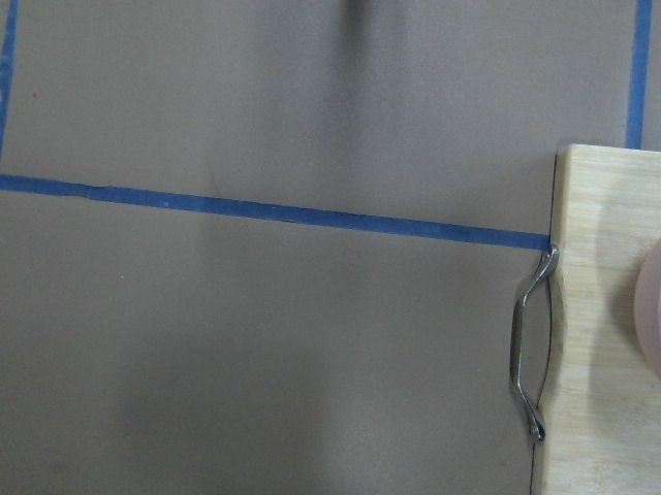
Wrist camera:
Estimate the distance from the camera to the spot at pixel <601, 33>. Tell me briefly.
30.5 cm.
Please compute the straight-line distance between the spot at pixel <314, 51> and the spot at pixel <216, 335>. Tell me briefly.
Somewhere around 18.9 cm.
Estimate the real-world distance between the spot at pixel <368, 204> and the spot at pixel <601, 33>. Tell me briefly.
Approximately 18.6 cm.
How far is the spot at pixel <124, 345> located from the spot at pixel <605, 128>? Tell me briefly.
Estimated: 33.1 cm.
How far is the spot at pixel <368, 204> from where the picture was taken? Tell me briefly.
29.9 cm, roughly.
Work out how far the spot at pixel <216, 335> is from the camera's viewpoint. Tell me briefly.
Roughly 29.5 cm from the viewpoint.
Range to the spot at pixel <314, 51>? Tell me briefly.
30.3 cm or so.
